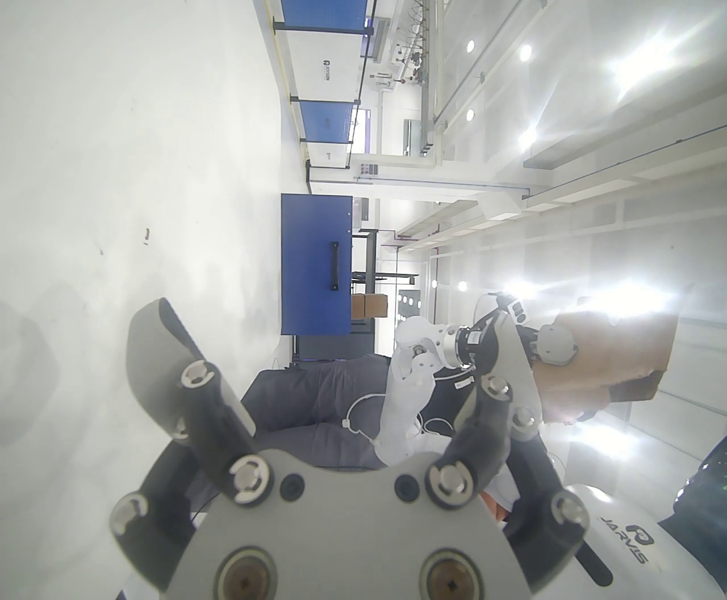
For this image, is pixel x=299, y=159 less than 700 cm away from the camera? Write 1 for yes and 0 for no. 1
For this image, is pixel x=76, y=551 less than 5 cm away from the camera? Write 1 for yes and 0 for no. 0
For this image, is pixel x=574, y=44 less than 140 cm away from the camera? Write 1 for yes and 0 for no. 0
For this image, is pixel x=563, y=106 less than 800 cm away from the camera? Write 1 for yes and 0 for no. 1
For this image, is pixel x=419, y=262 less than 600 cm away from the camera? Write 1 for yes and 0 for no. 0
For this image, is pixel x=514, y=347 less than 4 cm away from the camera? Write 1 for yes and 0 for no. 0
